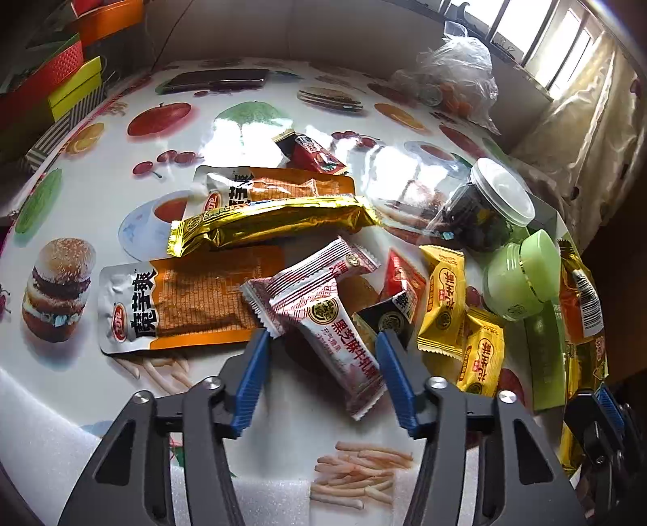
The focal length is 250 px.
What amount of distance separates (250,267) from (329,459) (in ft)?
0.37

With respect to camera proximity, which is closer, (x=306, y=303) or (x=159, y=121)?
(x=306, y=303)

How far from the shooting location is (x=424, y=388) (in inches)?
2.87

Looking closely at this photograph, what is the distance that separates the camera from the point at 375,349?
119mm

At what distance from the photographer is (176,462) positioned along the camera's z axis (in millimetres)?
82

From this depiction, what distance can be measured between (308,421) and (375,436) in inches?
1.51

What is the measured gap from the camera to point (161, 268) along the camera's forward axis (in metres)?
0.12

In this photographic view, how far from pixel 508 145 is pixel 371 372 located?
0.81 m

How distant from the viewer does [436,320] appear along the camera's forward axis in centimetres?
13.4

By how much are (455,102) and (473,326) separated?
46.9 cm

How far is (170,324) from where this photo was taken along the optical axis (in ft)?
0.37

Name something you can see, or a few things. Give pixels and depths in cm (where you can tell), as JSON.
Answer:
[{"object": "pink-and-white sesame candy packet", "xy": [343, 348], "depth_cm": 11.2}, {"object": "fruit-print tablecloth", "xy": [81, 194]}]

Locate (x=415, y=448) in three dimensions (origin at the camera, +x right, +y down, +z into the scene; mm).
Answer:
(54, 102, 109)

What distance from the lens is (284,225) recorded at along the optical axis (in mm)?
138

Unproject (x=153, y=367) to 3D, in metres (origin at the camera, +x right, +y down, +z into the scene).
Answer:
(-0.090, 0.051, 0.104)

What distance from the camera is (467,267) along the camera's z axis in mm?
179

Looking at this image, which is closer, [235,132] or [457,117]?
[235,132]

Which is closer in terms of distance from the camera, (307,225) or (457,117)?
(307,225)
